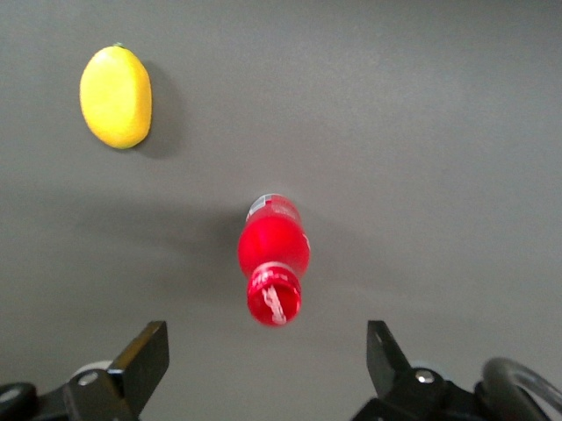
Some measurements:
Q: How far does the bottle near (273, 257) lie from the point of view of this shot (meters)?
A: 0.196 meters
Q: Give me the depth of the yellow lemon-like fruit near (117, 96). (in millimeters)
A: 269 millimeters
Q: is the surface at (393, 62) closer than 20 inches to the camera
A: Yes
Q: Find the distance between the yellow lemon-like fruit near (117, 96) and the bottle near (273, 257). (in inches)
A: 7.4 inches
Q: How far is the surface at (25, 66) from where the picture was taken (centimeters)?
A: 30.0 centimeters
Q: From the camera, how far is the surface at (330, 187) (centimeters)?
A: 33.5 centimeters
